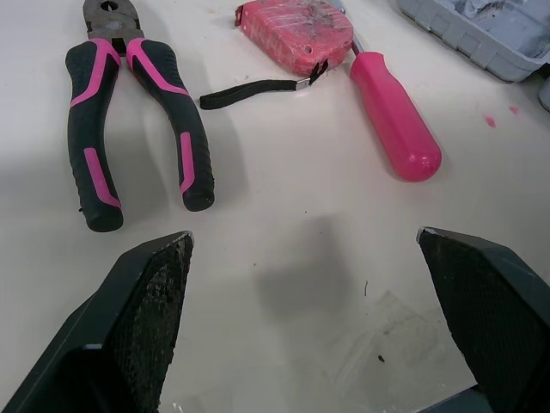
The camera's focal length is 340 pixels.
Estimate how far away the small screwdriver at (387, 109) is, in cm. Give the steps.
Physical size ≈ 2.3 cm
Edge pixels: (370, 119), (408, 97)
Apparent size = √((408 − 370)² + (119 − 97)²) = 44 px
Distance = focal length × physical size / apparent size = 340 × 2.3 / 44 = 17.8 cm
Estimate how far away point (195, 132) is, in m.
0.141
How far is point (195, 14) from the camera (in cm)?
20.6
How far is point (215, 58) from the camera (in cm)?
19.0
